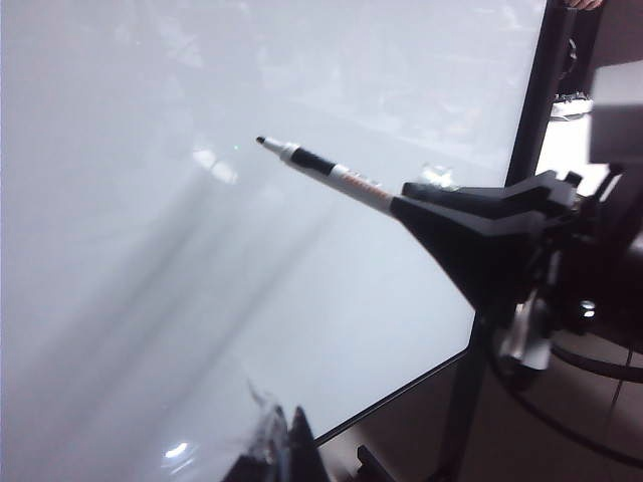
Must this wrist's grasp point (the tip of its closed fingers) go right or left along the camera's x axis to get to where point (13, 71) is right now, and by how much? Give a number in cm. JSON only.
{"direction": "left", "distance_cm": 16.0}

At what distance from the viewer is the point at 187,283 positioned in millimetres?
369

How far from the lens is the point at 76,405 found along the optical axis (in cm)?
36.0

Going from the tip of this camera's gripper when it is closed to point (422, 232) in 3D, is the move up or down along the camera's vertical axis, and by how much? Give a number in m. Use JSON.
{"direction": "up", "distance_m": 0.044}

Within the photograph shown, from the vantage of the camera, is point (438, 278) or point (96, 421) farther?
point (438, 278)

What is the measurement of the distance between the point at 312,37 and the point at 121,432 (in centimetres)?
36.2

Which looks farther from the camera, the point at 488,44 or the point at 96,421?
the point at 488,44

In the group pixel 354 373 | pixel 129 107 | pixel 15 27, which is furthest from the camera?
pixel 354 373

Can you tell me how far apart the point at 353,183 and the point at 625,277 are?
15.0 cm

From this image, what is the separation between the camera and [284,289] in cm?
43.5

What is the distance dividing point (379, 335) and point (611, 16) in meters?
1.738

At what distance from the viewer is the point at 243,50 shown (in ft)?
1.026

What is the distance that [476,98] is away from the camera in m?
0.475

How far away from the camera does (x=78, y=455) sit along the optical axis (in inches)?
15.03

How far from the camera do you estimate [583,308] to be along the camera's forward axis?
221 mm

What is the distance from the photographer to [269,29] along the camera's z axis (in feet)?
1.039

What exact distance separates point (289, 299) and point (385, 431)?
44.02 inches

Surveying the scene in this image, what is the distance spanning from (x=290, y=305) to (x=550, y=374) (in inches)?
58.21

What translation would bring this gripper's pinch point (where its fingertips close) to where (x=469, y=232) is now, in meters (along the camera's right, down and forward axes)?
(0.085, -0.043, 0.151)

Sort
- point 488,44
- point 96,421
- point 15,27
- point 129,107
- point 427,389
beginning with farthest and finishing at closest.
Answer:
1. point 427,389
2. point 488,44
3. point 96,421
4. point 129,107
5. point 15,27

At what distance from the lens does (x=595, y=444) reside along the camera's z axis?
134.9 cm

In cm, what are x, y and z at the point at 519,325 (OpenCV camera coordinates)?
(8.9, 3.9, 21.6)

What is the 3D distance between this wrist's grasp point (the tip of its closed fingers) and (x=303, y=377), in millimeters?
430

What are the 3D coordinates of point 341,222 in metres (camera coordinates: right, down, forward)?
(0.011, -0.019, 0.439)

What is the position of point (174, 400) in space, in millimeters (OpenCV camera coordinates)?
(-141, 143, 415)

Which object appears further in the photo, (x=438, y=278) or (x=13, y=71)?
(x=438, y=278)

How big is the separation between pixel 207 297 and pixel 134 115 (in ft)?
0.528
